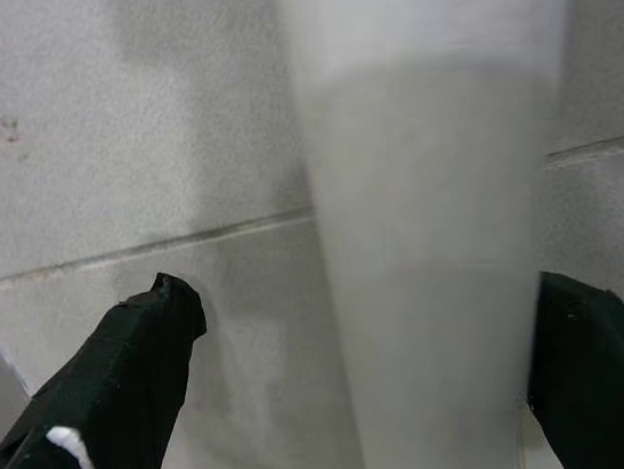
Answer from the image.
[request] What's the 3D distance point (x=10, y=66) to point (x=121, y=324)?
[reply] 2.3 in.
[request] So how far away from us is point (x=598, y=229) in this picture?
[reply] 3.9 in.
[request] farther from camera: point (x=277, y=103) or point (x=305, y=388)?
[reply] Point (x=305, y=388).
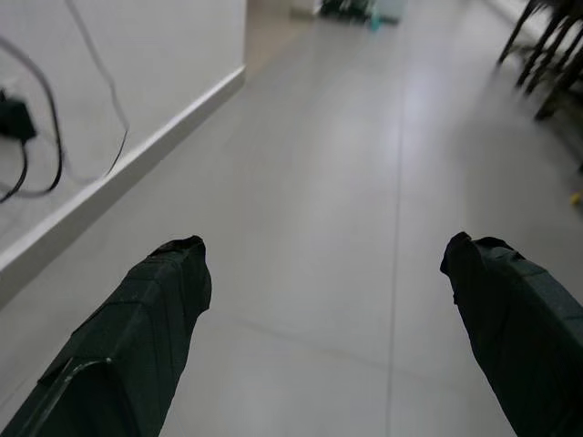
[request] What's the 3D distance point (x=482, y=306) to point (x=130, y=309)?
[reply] 3.0 in.
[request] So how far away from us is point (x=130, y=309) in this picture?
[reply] 2.6 in.
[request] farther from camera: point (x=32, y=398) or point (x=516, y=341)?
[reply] Point (x=516, y=341).
